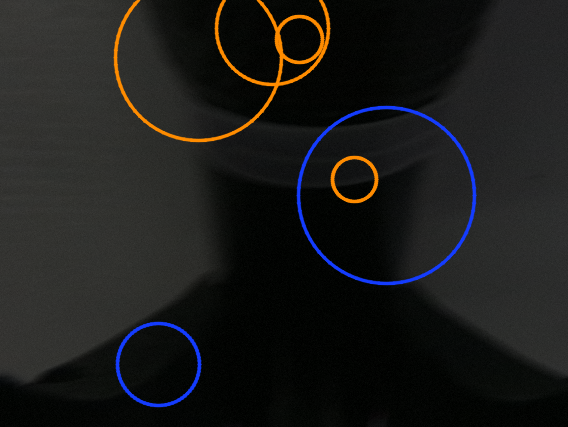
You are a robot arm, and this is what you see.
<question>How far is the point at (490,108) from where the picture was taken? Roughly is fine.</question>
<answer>135 millimeters</answer>
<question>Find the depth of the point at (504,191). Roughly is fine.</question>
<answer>156 millimeters</answer>
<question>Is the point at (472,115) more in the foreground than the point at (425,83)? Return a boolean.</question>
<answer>false</answer>
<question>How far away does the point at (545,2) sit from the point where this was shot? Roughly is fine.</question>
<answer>117 millimeters</answer>
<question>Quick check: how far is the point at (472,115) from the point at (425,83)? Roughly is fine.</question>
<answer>69 millimeters</answer>
